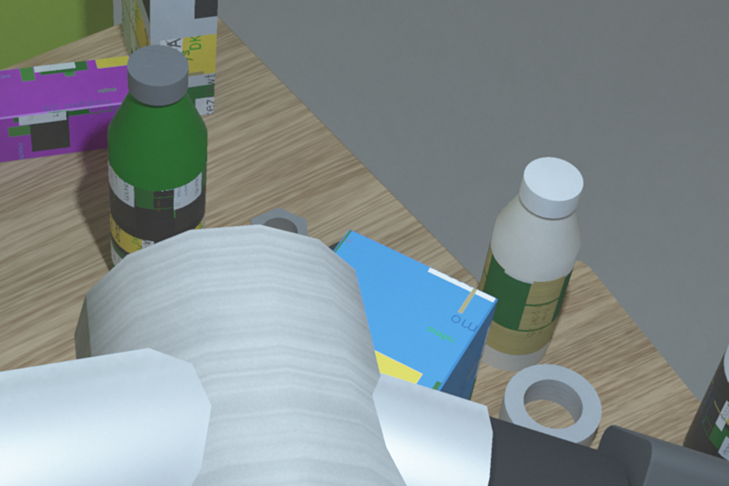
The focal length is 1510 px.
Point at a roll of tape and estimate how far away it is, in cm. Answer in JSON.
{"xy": [558, 392], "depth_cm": 81.8}
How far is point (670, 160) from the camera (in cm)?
210.0
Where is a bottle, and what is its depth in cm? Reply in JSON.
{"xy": [156, 155], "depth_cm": 75.6}
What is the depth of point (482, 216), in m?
1.993
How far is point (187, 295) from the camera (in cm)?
46.0
